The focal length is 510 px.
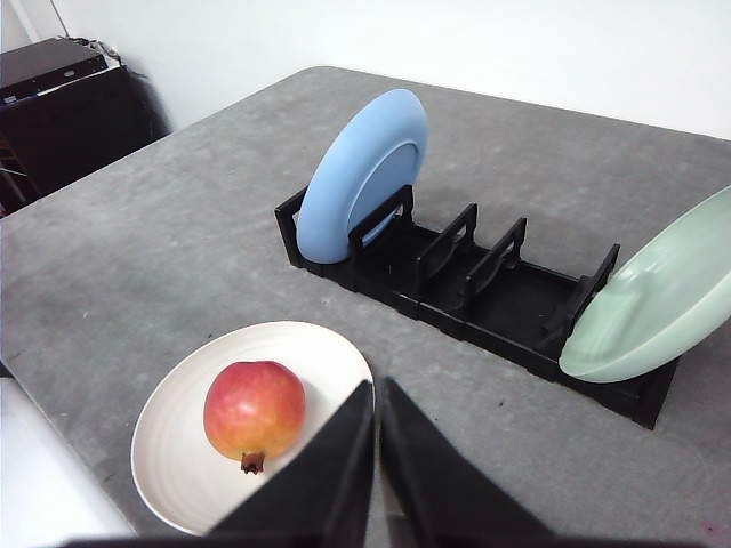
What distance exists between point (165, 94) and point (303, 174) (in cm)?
109.0

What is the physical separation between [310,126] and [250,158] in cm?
12.7

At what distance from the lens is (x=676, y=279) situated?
430 millimetres

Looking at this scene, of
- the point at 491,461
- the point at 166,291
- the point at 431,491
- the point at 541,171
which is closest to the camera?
the point at 431,491

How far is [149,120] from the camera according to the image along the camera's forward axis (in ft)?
5.693

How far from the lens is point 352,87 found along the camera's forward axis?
992mm

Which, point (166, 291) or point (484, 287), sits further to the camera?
point (166, 291)

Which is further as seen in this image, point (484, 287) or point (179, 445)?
point (484, 287)

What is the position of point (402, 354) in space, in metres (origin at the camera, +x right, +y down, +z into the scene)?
(0.026, 0.078, 0.488)

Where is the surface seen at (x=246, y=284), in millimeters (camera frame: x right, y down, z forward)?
(-148, 14, 592)

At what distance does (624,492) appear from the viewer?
14.53 inches

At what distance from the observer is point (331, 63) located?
1.078 metres

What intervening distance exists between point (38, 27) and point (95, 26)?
523mm

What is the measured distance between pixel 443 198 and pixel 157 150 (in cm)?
52.4

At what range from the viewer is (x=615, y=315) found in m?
0.456

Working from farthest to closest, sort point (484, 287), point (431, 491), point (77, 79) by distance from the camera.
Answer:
point (77, 79)
point (484, 287)
point (431, 491)

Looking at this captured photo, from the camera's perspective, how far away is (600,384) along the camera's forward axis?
411 mm

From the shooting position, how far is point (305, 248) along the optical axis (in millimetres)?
505

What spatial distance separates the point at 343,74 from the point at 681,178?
66.5 centimetres

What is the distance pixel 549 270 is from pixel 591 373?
182mm

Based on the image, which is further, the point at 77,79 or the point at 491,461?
the point at 77,79

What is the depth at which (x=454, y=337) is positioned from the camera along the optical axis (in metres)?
0.495

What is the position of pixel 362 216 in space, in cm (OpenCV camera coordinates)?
(-1.3, -5.7, 52.2)
